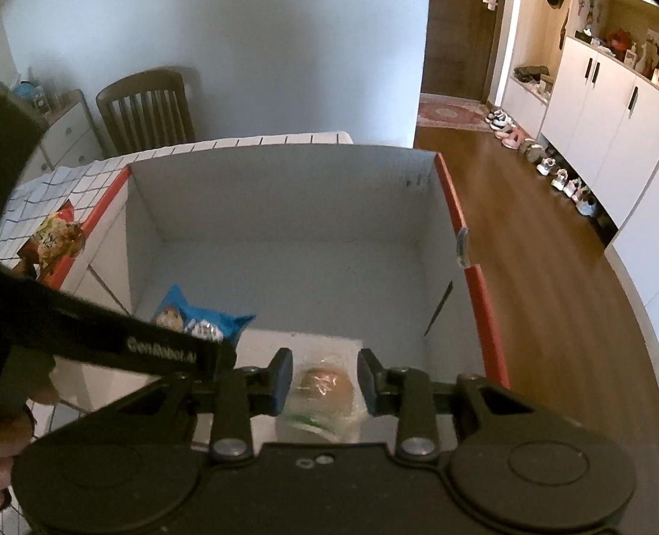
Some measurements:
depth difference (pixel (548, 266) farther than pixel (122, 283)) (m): 1.015
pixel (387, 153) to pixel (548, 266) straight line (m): 1.428
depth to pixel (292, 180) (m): 0.266
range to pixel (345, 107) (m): 1.048
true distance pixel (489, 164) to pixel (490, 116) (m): 0.711
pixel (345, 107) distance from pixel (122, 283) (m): 1.026
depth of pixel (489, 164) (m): 1.785
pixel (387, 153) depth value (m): 0.241
